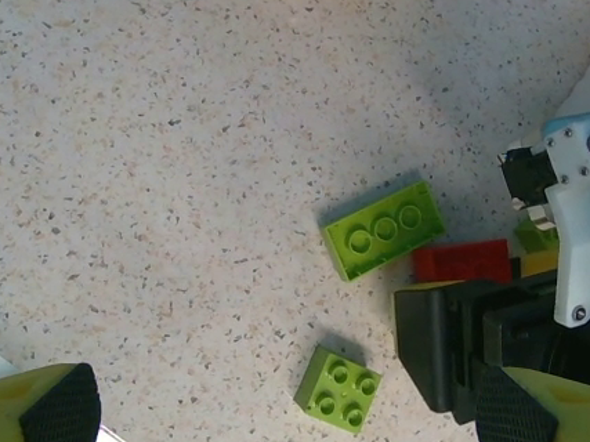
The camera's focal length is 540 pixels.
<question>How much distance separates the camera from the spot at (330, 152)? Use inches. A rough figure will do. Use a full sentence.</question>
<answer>From the viewpoint of this photo, the spot at (330, 152) is 11 in away.</answer>
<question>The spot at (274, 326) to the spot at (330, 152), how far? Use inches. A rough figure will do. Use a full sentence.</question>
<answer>Going straight from the spot at (274, 326) to the spot at (330, 152) covers 4 in.</answer>
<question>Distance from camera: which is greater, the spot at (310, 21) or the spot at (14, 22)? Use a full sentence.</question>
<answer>Of the spot at (310, 21) and the spot at (14, 22), the camera is farther from the spot at (310, 21).</answer>
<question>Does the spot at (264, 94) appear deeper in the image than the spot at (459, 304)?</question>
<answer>Yes</answer>
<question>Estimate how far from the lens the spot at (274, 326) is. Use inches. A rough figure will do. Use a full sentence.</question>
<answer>The spot at (274, 326) appears at a camera distance of 11 in.</answer>
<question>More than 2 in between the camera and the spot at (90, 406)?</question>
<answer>Yes</answer>
